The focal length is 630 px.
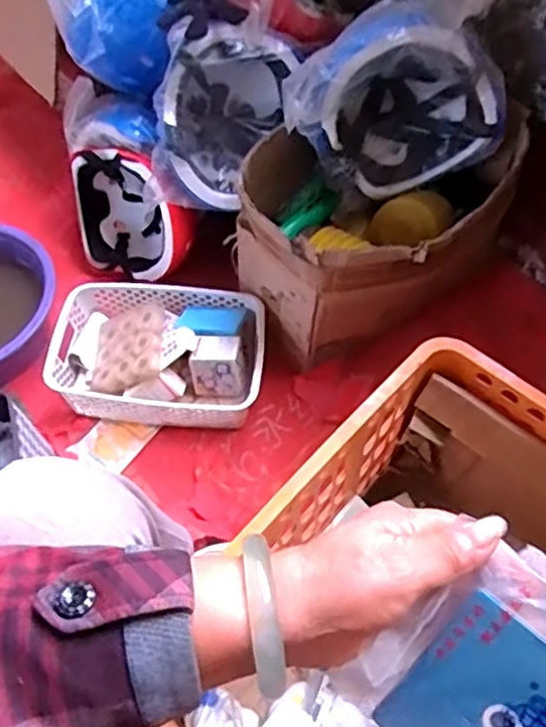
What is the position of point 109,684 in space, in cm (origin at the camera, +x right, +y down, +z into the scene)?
(-7.2, 14.1, 26.9)

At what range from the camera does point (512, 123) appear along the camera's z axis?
84.5cm

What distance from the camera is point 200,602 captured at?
11.08 inches

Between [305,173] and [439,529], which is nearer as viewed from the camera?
[439,529]

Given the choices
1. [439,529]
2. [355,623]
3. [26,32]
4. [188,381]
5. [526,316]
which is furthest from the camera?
[26,32]

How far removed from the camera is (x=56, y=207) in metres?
1.114

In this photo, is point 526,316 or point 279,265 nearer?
point 279,265

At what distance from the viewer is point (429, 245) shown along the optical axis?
0.729 metres

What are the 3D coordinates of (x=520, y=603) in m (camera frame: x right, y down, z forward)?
(0.115, 0.112, 0.293)

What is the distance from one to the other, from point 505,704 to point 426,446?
497mm

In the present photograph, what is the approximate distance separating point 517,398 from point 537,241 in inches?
17.20

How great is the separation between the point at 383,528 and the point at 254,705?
0.519 meters

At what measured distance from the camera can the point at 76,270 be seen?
3.674 feet

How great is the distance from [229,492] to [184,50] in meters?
0.585

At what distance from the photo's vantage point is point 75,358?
3.029 feet

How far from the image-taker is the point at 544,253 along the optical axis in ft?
3.148

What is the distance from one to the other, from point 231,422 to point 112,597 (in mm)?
622

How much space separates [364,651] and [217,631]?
0.079 m

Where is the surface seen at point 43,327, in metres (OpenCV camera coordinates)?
(-0.338, -0.053, 0.914)

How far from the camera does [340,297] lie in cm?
78.7

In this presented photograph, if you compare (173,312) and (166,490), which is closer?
(166,490)

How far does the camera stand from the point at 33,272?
1075 mm

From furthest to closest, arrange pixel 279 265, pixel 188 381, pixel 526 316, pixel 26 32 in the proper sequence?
pixel 26 32 → pixel 526 316 → pixel 188 381 → pixel 279 265
